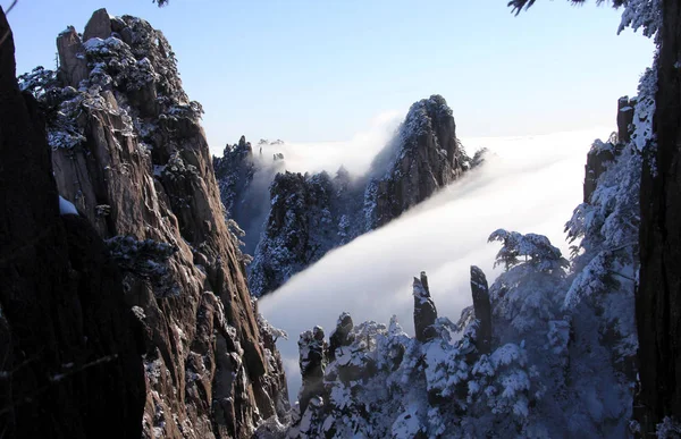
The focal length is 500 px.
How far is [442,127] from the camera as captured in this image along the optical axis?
2923 inches

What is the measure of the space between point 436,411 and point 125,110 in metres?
18.0

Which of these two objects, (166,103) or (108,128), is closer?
(108,128)

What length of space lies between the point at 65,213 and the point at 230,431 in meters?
16.3

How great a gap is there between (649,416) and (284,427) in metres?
17.7

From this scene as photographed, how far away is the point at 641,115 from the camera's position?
10.5 metres

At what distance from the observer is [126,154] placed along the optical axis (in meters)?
19.6

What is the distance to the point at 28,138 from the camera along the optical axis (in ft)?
26.8

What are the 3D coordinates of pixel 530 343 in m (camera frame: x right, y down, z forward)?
(6.41, 4.17, 16.98)

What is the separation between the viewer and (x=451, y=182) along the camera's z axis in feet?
256

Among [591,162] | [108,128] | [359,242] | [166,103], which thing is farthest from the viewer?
[359,242]

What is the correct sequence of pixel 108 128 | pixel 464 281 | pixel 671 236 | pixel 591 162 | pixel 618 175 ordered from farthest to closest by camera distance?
pixel 464 281 → pixel 591 162 → pixel 108 128 → pixel 618 175 → pixel 671 236

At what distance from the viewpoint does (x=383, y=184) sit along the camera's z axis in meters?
76.1

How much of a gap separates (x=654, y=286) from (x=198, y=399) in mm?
17528

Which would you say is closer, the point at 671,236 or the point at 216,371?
the point at 671,236

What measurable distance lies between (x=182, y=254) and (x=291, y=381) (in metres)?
28.3

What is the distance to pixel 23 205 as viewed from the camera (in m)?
7.71

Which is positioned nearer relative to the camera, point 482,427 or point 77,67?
point 482,427

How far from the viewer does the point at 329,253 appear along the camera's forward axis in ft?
251

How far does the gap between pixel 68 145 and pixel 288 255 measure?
5868cm

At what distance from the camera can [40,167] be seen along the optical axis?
27.2 feet

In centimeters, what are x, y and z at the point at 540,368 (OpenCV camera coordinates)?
(649, 482, 1631)

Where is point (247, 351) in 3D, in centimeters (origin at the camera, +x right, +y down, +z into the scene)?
(-501, 713, 2730)
